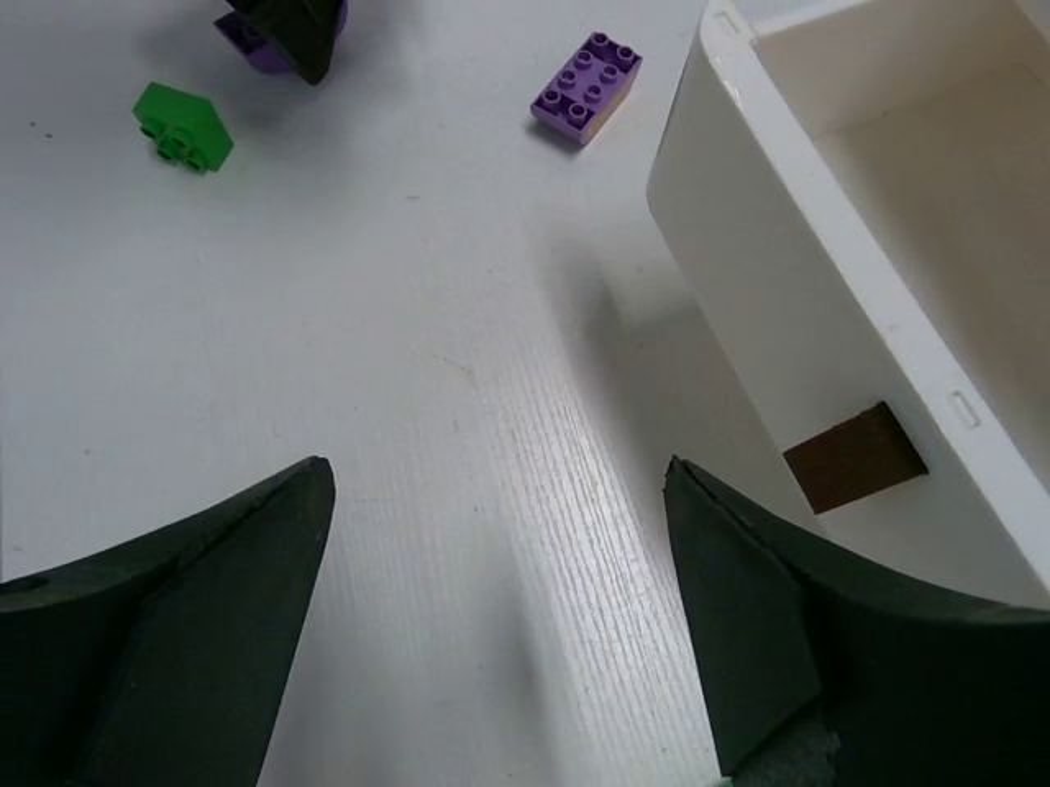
Which side of the purple brick at (586, 87), left or right from the camera's view, is nearer to the green brick at (182, 127) for a hand to reach in?
left
If the wrist turned the camera toward the green brick at (182, 127), would it be turning right or left?
left
